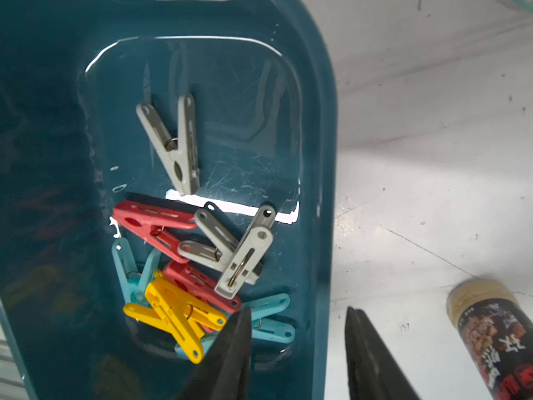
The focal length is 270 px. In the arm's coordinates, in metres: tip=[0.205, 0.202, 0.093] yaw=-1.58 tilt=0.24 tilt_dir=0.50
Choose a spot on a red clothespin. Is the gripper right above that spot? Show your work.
Red clothespin: pixel (144, 219)
Going straight down, the gripper lands at: (316, 221)
Error right in the image: about -0.108 m
Error up in the image: about 0.000 m
Image right, in the arm's axes = (cos(yaw), sin(yaw)) = (cos(-1.58), sin(-1.58)) = (-0.009, -1.000)
Image up, in the arm's axes = (-sin(yaw), cos(yaw)) = (1.000, -0.009)
Move = error right * image right + error up * image up = -0.108 * (-0.009, -1.000) + 0.000 * (1.000, -0.009) = (0.001, 0.108) m
Target = tip + move = (0.205, 0.202) + (0.001, 0.108) = (0.206, 0.310) m
Distance to move = sqrt(0.001^2 + 0.108^2) = 0.108 m
Lined up (within 0.02 m)? 0.108 >= 0.02, so no
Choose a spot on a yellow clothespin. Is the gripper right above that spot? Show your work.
Yellow clothespin: pixel (177, 314)
Going straight down, the gripper lands at: (316, 221)
Error right in the image: about -0.085 m
Error up in the image: about -0.054 m
Image right, in the arm's axes = (cos(yaw), sin(yaw)) = (cos(-1.58), sin(-1.58)) = (-0.009, -1.000)
Image up, in the arm's axes = (-sin(yaw), cos(yaw)) = (1.000, -0.009)
Move = error right * image right + error up * image up = -0.085 * (-0.009, -1.000) + (-0.054) * (1.000, -0.009) = (-0.053, 0.085) m
Target = tip + move = (0.205, 0.202) + (-0.053, 0.085) = (0.152, 0.287) m
Distance to move = sqrt((-0.053)^2 + 0.085^2) = 0.100 m
Lined up (within 0.02 m)? 0.100 >= 0.02, so no
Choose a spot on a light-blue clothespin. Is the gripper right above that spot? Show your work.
Light-blue clothespin: pixel (271, 330)
Going straight down, the gripper lands at: (316, 221)
Error right in the image: about -0.029 m
Error up in the image: about -0.078 m
Image right, in the arm's axes = (cos(yaw), sin(yaw)) = (cos(-1.58), sin(-1.58)) = (-0.009, -1.000)
Image up, in the arm's axes = (-sin(yaw), cos(yaw)) = (1.000, -0.009)
Move = error right * image right + error up * image up = -0.029 * (-0.009, -1.000) + (-0.078) * (1.000, -0.009) = (-0.078, 0.030) m
Target = tip + move = (0.205, 0.202) + (-0.078, 0.030) = (0.127, 0.232) m
Distance to move = sqrt((-0.078)^2 + 0.030^2) = 0.084 m
Lined up (within 0.02 m)? 0.084 >= 0.02, so no
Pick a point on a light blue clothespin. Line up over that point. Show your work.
Light blue clothespin: pixel (134, 282)
Going straight down, the gripper lands at: (316, 221)
Error right in the image: about -0.128 m
Error up in the image: about -0.048 m
Image right, in the arm's axes = (cos(yaw), sin(yaw)) = (cos(-1.58), sin(-1.58)) = (-0.009, -1.000)
Image up, in the arm's axes = (-sin(yaw), cos(yaw)) = (1.000, -0.009)
Move = error right * image right + error up * image up = -0.128 * (-0.009, -1.000) + (-0.048) * (1.000, -0.009) = (-0.047, 0.128) m
Target = tip + move = (0.205, 0.202) + (-0.047, 0.128) = (0.158, 0.330) m
Distance to move = sqrt((-0.047)^2 + 0.128^2) = 0.136 m
Already lined up (within 0.02 m)? 0.136 >= 0.02, so no
